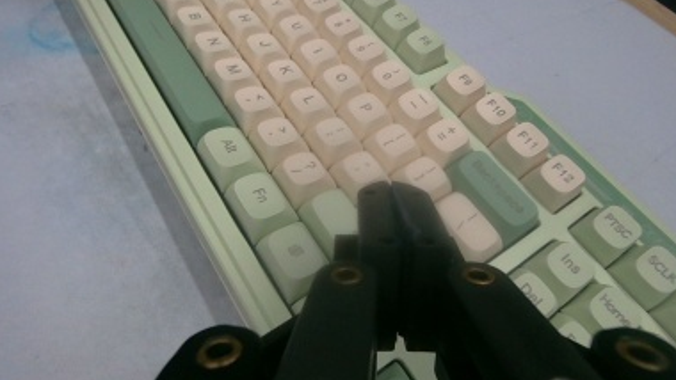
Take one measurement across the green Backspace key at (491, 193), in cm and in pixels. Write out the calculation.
Physical span ≈ 3.7 cm
Edges: (461, 157), (527, 234)
Span in the image = √((527 − 461)² + (234 − 157)²) = 101 px
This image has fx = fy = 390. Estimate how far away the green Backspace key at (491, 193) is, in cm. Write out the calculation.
Distance from the camera = focal length × physical span ÷ span in the image = 390 × 3.7 ÷ 101 = 14.3 cm
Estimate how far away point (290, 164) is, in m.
0.136
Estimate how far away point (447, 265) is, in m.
0.077
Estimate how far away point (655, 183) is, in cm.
21.4
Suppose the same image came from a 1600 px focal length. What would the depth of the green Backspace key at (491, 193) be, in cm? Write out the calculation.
Distance from the camera = focal length × physical span ÷ span in the image = 1600 × 3.7 ÷ 101 = 58.6 cm
